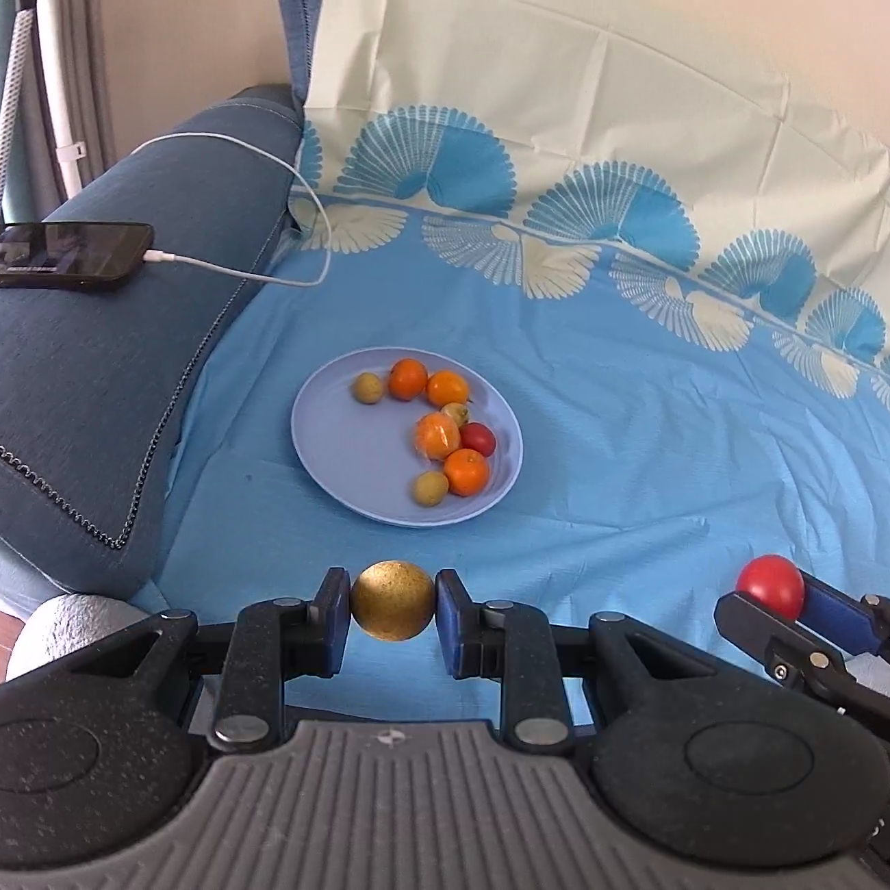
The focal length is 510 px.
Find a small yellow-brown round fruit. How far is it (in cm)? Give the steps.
Position in the image: (392, 600)
Edge pixels: (393, 561), (393, 641)
Apparent span = 641 − 561 = 80 px
True span ≈ 2.1 cm
Distance = focal length × true span ÷ apparent span = 510 × 2.1 ÷ 80 = 13.4 cm
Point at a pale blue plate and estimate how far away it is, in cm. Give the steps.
Position in the image: (354, 449)
Edge pixels: (292, 414), (521, 460)
Apparent span = √((521 − 292)² + (460 − 414)²) = 234 px
True span ≈ 19.0 cm
Distance = focal length × true span ÷ apparent span = 510 × 19.0 ÷ 234 = 41.4 cm
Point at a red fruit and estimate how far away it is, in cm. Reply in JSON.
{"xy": [476, 437], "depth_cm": 41.6}
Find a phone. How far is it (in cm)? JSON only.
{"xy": [16, 255], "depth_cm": 27.2}
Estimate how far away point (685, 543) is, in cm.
38.9
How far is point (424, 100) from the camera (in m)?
0.554
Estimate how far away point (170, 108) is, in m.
0.729
